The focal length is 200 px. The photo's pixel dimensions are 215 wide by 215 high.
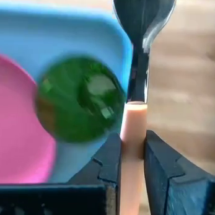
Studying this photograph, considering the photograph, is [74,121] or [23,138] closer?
[74,121]

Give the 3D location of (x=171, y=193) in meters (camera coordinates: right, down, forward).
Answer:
(0.020, 0.026, 0.062)

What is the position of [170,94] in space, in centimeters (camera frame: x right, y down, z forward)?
(9.3, -1.9, 29.8)

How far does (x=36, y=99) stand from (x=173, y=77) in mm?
194

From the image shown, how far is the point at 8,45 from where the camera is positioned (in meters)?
0.319

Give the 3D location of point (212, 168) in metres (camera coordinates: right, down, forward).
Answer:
(0.161, 0.093, 0.305)

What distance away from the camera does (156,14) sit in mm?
84

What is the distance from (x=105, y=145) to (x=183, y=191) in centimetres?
4.0

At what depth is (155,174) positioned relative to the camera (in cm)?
7.6

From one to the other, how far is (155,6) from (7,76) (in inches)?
11.53

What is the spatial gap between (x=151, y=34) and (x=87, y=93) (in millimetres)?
120

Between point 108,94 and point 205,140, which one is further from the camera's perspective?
point 205,140

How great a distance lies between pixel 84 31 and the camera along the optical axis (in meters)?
0.299

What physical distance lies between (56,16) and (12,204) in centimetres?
30.0

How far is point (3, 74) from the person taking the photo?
317mm

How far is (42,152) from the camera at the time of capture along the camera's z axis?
0.326 meters

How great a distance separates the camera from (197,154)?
305 millimetres

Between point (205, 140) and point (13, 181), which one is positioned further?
point (13, 181)

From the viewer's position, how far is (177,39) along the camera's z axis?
0.286 meters

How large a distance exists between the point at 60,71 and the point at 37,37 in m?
0.144

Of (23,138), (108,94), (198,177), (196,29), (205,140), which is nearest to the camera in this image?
(198,177)

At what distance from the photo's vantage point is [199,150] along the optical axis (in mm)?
304

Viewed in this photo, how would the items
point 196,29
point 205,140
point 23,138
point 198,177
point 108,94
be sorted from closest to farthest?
1. point 198,177
2. point 108,94
3. point 196,29
4. point 205,140
5. point 23,138
